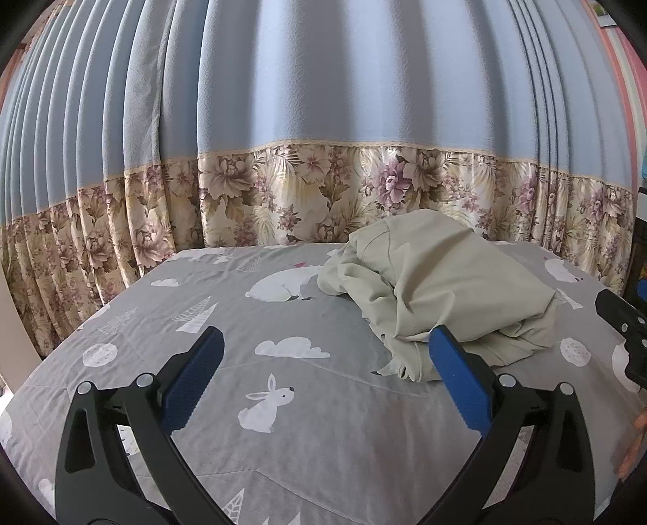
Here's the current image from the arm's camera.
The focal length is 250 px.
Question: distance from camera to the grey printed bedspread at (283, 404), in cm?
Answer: about 18.6 centimetres

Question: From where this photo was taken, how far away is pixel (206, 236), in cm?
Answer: about 63.3 centimetres

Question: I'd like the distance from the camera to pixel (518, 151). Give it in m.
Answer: about 0.538 metres

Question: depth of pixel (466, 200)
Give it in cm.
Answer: about 60.7 centimetres

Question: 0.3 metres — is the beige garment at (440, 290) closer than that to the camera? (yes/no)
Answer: yes

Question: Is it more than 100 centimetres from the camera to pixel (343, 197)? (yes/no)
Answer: no

